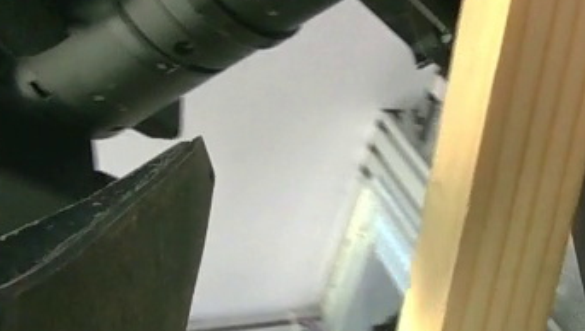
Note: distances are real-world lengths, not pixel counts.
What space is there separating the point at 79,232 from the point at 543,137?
73mm

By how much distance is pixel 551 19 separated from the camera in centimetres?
11.3

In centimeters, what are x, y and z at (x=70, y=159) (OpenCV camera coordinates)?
(-6.5, -0.3, 23.3)

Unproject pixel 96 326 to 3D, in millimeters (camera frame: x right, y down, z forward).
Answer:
(-23, 19, 97)

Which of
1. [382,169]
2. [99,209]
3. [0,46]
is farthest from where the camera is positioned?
[382,169]

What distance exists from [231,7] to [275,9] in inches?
0.45

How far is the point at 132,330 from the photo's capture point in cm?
10.9

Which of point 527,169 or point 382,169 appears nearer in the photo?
point 527,169

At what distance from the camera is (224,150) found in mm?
754

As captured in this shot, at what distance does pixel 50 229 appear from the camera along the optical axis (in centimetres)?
10.4

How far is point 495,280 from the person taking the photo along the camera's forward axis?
0.423ft

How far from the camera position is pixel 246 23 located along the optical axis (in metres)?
0.198

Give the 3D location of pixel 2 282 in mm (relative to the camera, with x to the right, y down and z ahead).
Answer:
(-30, 12, 85)

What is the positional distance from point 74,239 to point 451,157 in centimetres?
6.4

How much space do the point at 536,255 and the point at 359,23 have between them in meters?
0.617

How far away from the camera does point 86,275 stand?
0.093 metres

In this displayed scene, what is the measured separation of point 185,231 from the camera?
13.4 centimetres

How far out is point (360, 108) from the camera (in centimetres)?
78.4

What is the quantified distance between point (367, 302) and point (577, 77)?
0.708 metres

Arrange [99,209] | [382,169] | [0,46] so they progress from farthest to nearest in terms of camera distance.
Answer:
[382,169] → [0,46] → [99,209]

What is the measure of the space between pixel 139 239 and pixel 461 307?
57 mm

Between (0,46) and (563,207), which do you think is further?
(0,46)
